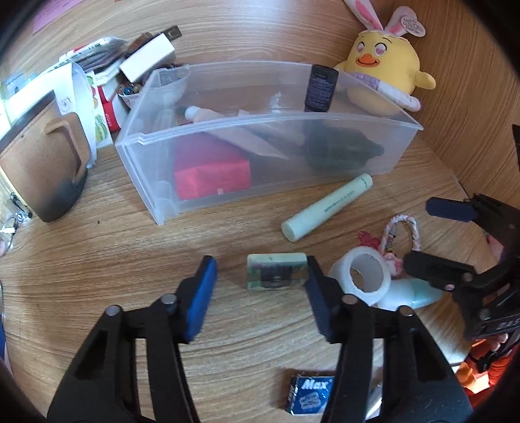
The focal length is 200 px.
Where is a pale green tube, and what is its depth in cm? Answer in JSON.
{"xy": [328, 207], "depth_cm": 14.5}
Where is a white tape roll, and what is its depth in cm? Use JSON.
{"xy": [362, 277], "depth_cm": 12.4}
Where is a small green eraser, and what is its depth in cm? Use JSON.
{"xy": [276, 272], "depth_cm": 10.6}
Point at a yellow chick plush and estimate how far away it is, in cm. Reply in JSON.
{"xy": [383, 72], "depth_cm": 21.4}
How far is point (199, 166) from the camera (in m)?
0.11
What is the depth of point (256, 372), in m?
0.09
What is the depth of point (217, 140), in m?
0.10
